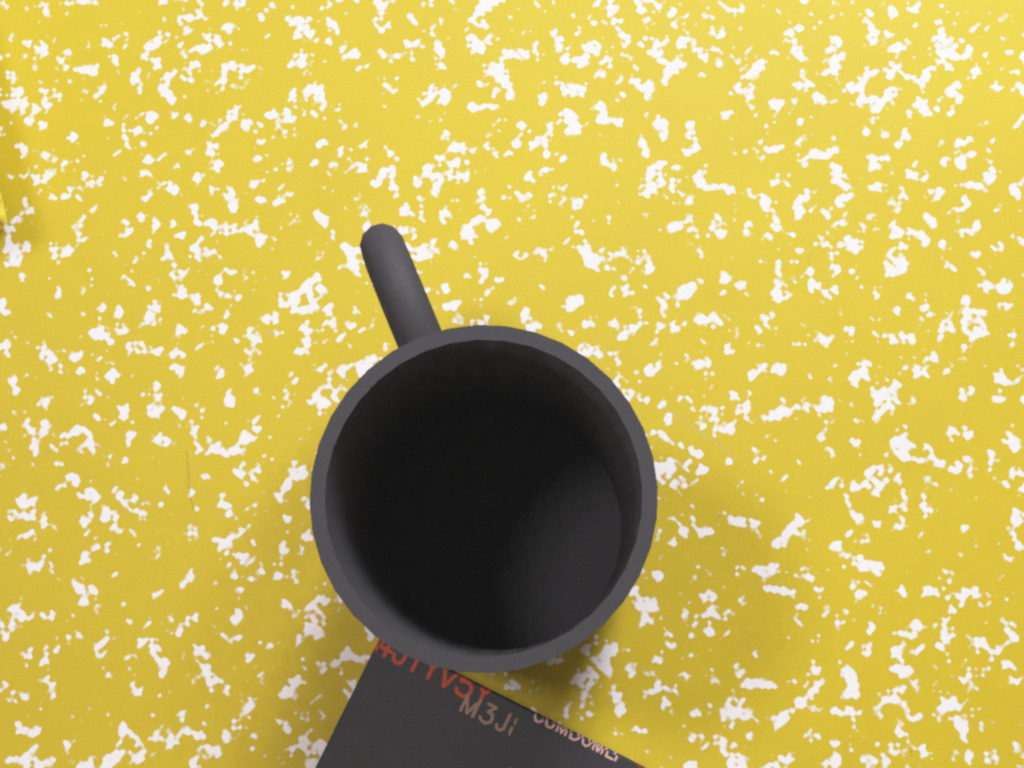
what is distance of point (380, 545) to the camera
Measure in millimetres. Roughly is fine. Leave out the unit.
350
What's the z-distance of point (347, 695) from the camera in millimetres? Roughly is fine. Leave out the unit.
353
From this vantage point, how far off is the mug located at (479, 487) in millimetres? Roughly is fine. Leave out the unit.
357
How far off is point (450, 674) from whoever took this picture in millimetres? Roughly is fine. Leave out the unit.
343
